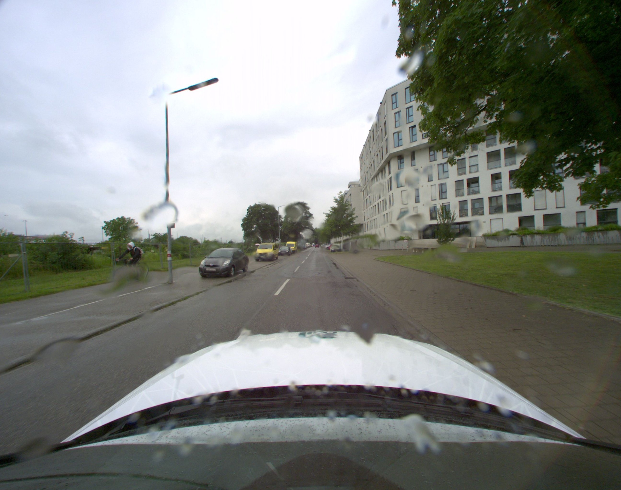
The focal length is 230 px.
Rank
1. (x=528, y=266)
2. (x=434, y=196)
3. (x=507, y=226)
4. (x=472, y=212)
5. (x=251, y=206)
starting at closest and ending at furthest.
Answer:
(x=528, y=266) → (x=507, y=226) → (x=472, y=212) → (x=434, y=196) → (x=251, y=206)

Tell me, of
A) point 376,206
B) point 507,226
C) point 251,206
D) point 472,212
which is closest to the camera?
point 507,226

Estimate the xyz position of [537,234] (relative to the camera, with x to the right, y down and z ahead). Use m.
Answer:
(24.17, -0.99, 25.23)

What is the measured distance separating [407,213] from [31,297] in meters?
39.1

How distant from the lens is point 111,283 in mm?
10137

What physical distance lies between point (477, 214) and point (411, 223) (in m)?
8.67

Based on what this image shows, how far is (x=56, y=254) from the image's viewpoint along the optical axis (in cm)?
1622

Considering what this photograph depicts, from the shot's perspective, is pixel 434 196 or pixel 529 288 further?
pixel 434 196

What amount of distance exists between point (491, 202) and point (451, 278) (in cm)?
3150

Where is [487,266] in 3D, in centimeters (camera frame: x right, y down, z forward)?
(768, 99, 1033)

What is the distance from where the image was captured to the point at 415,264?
41.7 ft

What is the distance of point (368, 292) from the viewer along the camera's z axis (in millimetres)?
7080

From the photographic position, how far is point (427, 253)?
20.4 meters

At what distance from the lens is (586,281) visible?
623 cm

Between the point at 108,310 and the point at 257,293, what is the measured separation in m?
3.66

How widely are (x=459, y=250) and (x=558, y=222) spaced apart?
16.9m

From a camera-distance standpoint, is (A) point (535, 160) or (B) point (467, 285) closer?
(A) point (535, 160)

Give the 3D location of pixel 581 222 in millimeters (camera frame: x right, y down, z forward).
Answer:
(29073, -2316, 25332)

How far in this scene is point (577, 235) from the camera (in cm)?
2332

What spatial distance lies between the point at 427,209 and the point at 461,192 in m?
5.11

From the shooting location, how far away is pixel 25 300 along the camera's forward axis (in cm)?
740

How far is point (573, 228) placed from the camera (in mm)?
23761

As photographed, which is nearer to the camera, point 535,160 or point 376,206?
point 535,160
